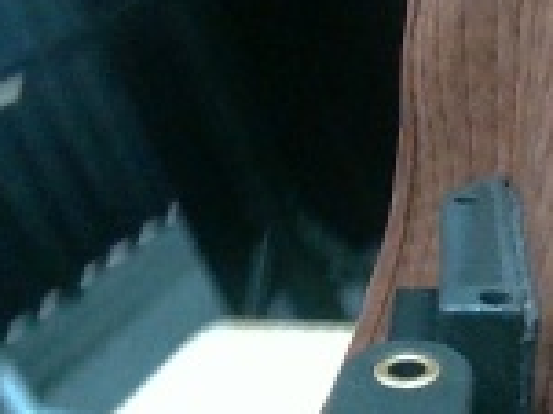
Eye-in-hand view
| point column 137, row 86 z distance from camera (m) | 1.55 |
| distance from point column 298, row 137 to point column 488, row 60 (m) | 1.46 |
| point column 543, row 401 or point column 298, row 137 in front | point column 543, row 401 |
